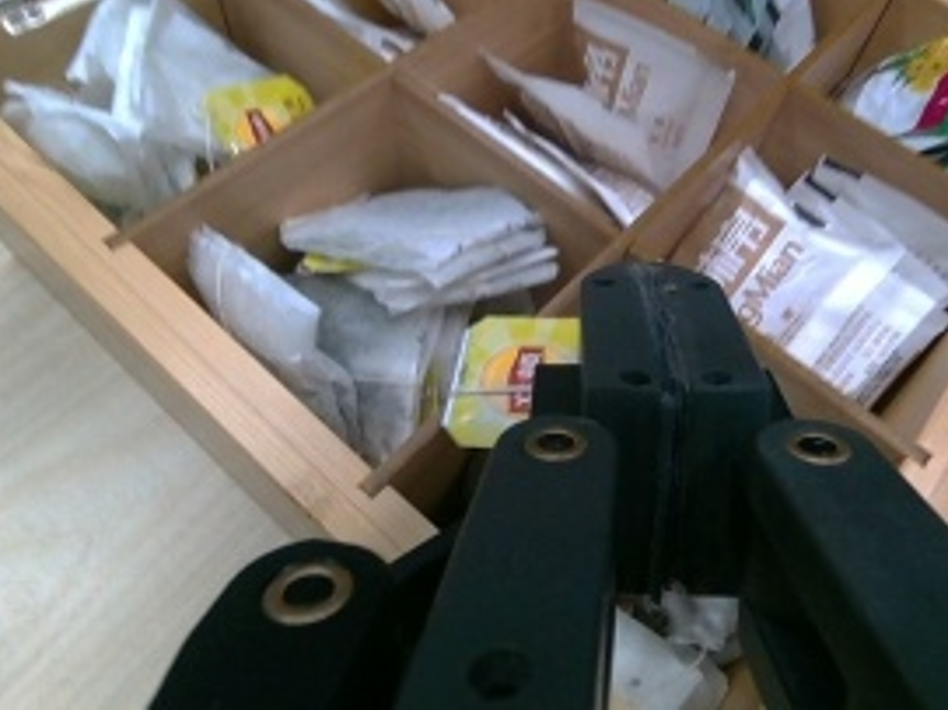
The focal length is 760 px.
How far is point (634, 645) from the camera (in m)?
0.122
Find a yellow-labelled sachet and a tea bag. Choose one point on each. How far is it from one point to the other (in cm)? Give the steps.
Yellow-labelled sachet: pixel (512, 344), depth ≈ 13.3 cm
Tea bag: pixel (264, 313), depth ≈ 14.1 cm
Gap in the image plane ≈ 4.8 cm
Depth gap = 14.1 − 13.3 = 0.8 cm
Total distance = √(gap in the image plane² + depth gap²) = √(4.8² + 0.8²) = 4.9 cm
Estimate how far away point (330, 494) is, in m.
0.123
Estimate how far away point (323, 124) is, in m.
0.168
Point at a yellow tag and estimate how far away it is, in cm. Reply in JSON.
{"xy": [253, 106], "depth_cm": 17.9}
